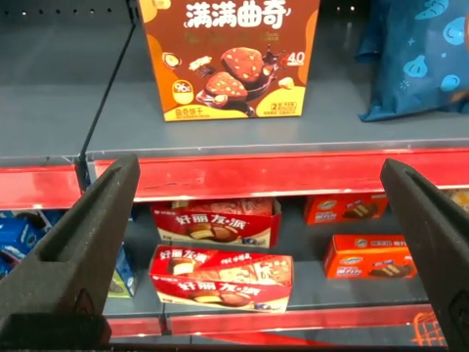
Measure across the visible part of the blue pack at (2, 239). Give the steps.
Real size ≈ 5.9 cm
Opposite edges: (0, 251), (7, 219)
Apparent size = sqrt((7 - 0)^2 + (251 - 219)^2) = 33 px
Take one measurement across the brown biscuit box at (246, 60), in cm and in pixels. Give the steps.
Real size ≈ 13.4 cm
Opposite edges: (151, 60), (310, 60)
Apparent size = 310 - 151 = 159 px
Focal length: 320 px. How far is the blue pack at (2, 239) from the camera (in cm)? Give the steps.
Distance = focal length * real size / apparent size = 320 * 5.9 / 33 = 57.2 cm
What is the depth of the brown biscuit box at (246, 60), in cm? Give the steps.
Distance = focal length * real size / apparent size = 320 * 13.4 / 159 = 27.0 cm
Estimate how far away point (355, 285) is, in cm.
63.4
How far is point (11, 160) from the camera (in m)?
0.29
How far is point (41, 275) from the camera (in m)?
0.07
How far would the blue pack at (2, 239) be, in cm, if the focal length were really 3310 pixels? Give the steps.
Distance = focal length * real size / apparent size = 3310 * 5.9 / 33 = 591.8 cm
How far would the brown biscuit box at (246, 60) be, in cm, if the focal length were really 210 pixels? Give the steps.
Distance = focal length * real size / apparent size = 210 * 13.4 / 159 = 17.7 cm
